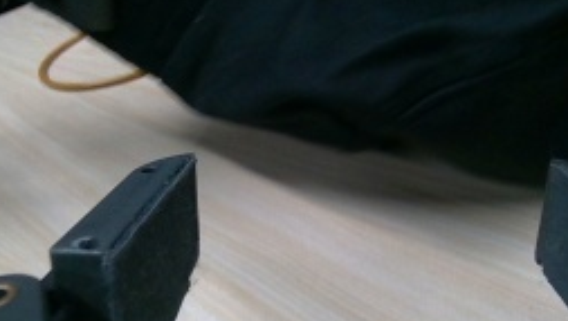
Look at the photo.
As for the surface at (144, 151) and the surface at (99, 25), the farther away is the surface at (144, 151).
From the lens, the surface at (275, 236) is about 214 millimetres away.
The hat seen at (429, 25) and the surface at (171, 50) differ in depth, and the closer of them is the hat seen at (429, 25).
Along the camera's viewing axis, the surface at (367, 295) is 179 millimetres out.
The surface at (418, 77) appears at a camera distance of 160 millimetres.
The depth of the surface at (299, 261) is 200 millimetres.
